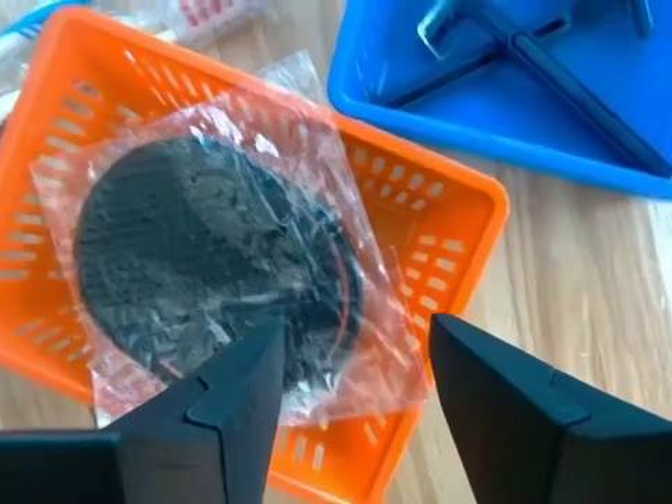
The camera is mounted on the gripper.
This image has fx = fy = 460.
### Based on this photo, what's the distance between the black round pouch at 207,273 and the spot at 46,135? Give it in centimeters. Round it.
7 cm

### Say whether the spot at 170,168 is located less than 26 cm from the camera that shot this. Write 1 for yes and 0 for no.
1

### the depth at the orange basket at 4,301? Give it in centimeters. Round it.
15 cm

### How far does the spot at 294,373 lie from the point of view of this shot? Give it in centimeters. Round it.
14 cm

### I want to know how far the black round pouch at 207,273 is from the camera. Give it in centimeters. Round it.
14 cm

### please estimate depth for the spot at 195,66
Give it in centimeters. Round it.
14 cm

